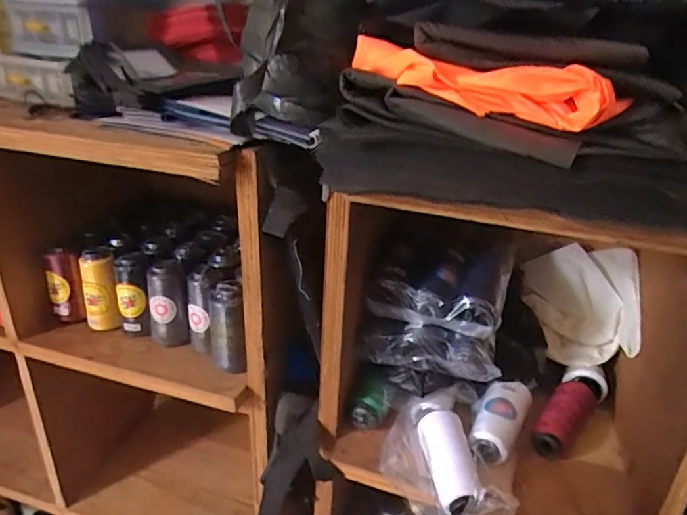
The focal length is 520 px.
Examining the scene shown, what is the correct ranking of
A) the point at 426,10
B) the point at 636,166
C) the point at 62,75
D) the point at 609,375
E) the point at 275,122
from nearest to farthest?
1. the point at 636,166
2. the point at 426,10
3. the point at 275,122
4. the point at 62,75
5. the point at 609,375

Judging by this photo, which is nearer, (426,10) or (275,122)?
(426,10)

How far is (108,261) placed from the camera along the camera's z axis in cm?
66.4

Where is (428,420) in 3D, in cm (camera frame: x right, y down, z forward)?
(9.4, 18.1, 57.8)

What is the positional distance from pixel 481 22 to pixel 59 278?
23.38 inches

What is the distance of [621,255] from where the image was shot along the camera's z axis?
0.67m

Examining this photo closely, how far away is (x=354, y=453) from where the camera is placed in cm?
59.5

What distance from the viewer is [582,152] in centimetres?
36.5

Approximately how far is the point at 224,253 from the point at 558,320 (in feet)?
1.47

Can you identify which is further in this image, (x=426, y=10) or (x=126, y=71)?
(x=126, y=71)

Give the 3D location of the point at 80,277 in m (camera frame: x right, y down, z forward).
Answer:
(-0.341, 0.026, 0.676)

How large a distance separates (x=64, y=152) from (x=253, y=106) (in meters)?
0.20

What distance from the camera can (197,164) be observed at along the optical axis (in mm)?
485

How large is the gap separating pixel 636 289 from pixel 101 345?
68.6cm

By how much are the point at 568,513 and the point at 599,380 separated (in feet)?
0.66

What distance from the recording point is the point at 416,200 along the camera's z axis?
1.324 feet

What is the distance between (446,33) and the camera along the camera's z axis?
0.40 m

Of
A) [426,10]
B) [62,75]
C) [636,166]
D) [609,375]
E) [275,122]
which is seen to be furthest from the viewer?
[609,375]

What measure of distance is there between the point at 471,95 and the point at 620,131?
10.9 centimetres

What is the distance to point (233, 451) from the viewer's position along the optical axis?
924mm

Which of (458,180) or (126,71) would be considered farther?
(126,71)

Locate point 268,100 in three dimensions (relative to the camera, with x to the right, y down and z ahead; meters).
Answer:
(-0.074, -0.155, 0.513)

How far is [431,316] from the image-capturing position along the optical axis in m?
0.58
